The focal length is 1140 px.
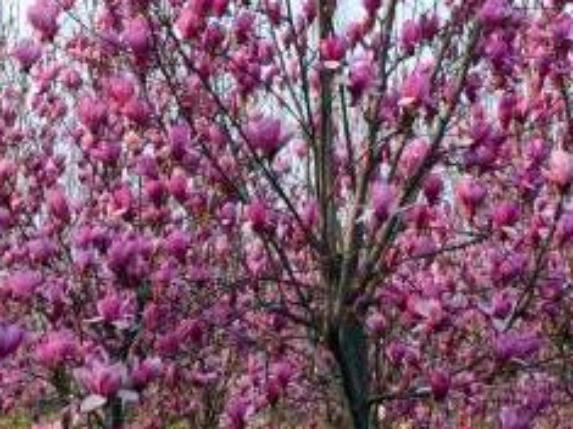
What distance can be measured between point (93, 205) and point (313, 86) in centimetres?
254

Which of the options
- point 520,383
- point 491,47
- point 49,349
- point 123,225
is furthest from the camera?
point 520,383

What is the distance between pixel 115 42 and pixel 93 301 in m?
2.09

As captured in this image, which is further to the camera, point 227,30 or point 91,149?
point 91,149

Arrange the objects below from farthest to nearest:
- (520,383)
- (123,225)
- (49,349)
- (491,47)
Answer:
(520,383) → (123,225) → (49,349) → (491,47)

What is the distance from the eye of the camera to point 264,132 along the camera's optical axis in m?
3.24

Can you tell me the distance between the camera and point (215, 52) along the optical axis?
11.8 ft

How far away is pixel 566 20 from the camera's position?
161 inches

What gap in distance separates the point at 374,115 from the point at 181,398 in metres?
3.99

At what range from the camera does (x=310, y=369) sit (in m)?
5.11

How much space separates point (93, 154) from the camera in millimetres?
4824

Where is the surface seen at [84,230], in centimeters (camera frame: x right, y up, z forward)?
(-79, -6, 473)

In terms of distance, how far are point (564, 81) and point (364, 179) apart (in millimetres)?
1622

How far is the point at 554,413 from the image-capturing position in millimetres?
12133

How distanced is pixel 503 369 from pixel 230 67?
4.43 feet

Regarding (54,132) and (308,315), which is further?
(54,132)

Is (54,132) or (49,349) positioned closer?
(49,349)

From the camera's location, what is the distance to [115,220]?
5080 millimetres

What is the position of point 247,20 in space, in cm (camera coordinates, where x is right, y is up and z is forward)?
(-13, 63, 373)

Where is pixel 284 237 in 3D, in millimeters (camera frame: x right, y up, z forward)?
(-6, -97, 4984)

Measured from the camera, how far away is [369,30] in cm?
354

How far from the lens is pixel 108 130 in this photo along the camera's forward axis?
18.5 feet

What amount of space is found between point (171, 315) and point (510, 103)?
1.63m
